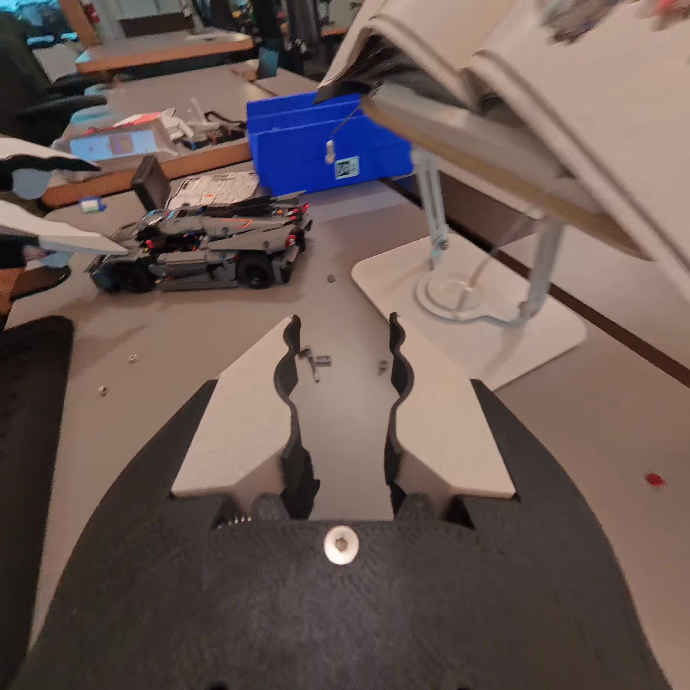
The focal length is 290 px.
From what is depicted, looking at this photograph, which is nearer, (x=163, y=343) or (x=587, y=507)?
(x=587, y=507)

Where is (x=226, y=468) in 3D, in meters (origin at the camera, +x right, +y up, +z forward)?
(-0.027, -0.028, 0.066)

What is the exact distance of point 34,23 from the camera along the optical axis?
352.5cm

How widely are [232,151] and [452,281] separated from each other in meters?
0.575

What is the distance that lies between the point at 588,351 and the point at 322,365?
25.4 cm

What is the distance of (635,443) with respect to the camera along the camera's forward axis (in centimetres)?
22.1

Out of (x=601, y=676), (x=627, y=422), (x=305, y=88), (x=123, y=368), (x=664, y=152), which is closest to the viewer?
(x=601, y=676)

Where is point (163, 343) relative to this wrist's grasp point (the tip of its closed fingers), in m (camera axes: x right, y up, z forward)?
(-0.201, -0.013, 0.168)

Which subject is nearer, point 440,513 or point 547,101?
point 440,513

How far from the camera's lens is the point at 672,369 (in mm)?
258

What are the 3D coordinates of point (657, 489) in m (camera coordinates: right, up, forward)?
(0.217, -0.100, 0.201)

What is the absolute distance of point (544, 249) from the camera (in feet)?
0.662

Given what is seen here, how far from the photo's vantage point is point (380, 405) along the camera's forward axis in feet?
0.840

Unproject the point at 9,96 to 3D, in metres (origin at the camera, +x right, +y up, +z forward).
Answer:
(-1.108, 0.822, 0.957)

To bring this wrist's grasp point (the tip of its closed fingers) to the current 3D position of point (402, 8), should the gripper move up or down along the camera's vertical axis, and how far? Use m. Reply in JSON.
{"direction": "up", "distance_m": 0.186}

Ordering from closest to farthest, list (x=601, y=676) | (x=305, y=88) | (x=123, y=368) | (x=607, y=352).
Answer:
(x=601, y=676), (x=607, y=352), (x=123, y=368), (x=305, y=88)

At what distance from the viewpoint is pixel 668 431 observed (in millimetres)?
225

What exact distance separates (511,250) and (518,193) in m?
0.245

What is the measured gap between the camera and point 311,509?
20.9 cm

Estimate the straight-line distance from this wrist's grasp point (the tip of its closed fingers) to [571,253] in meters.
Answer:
0.372

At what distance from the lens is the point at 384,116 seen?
24.5cm

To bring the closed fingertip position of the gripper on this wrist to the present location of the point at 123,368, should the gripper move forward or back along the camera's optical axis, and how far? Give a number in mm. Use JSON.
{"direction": "forward", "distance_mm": 149}

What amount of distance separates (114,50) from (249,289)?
79.72 inches

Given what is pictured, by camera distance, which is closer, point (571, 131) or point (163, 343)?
point (571, 131)

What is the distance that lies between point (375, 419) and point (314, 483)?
0.231 feet

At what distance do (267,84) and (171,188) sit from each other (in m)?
0.734

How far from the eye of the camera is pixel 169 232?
341mm
